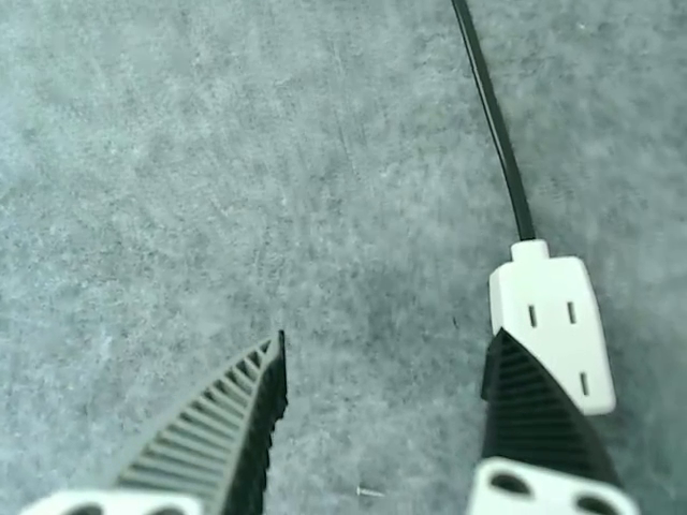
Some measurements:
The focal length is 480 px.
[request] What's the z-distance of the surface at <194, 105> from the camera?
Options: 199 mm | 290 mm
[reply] 199 mm
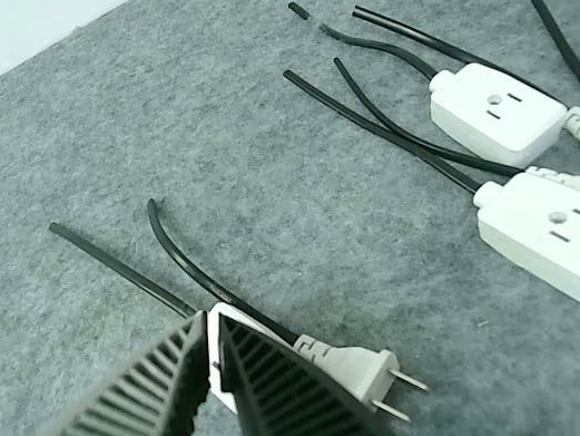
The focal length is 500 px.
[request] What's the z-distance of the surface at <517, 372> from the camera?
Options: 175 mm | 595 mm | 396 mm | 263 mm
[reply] 175 mm
